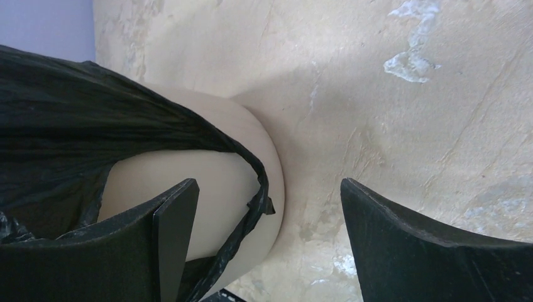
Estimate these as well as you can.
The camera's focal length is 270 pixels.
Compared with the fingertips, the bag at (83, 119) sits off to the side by 98 mm left.
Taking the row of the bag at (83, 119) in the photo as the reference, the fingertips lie below it.
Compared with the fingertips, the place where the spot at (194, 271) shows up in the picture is lower.
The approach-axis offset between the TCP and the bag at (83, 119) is 23 mm.
